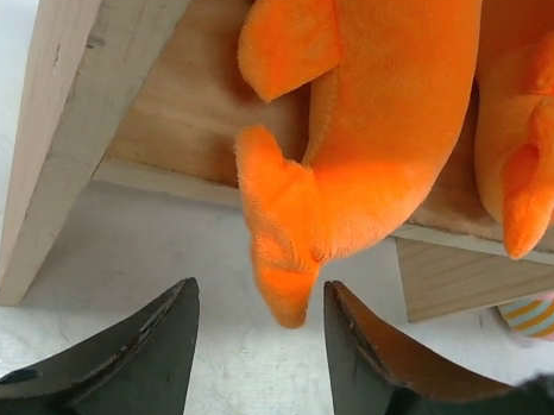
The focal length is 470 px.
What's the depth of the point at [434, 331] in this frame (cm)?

51.1 cm

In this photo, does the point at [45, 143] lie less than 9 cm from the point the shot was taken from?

nope

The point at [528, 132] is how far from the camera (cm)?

18.4 cm

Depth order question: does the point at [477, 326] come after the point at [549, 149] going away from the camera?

yep

